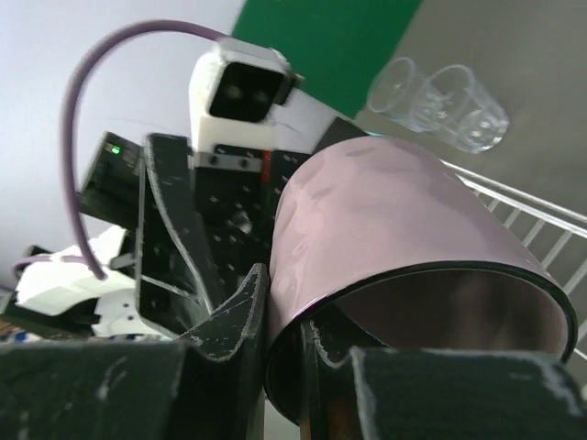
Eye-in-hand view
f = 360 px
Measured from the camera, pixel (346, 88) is 69.4 centimeters away.
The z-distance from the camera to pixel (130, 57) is 64.1 centimeters.
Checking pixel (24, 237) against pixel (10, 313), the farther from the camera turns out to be pixel (24, 237).
